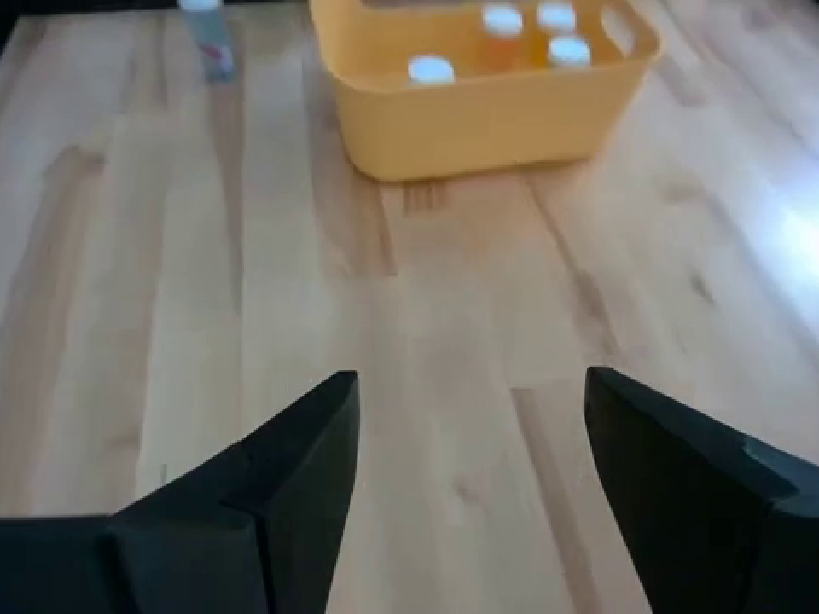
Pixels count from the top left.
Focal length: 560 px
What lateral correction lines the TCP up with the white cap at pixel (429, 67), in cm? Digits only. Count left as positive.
+1.3
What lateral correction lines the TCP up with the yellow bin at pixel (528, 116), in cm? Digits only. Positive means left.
-4.4
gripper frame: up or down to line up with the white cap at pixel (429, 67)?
up
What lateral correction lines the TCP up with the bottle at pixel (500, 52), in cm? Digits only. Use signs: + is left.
-3.6
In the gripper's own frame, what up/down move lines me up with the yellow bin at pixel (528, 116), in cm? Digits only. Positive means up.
+4.3
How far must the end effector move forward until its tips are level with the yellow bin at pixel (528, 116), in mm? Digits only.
243
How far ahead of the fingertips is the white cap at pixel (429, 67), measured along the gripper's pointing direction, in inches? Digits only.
10.3
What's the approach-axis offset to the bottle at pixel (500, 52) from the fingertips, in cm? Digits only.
32.8
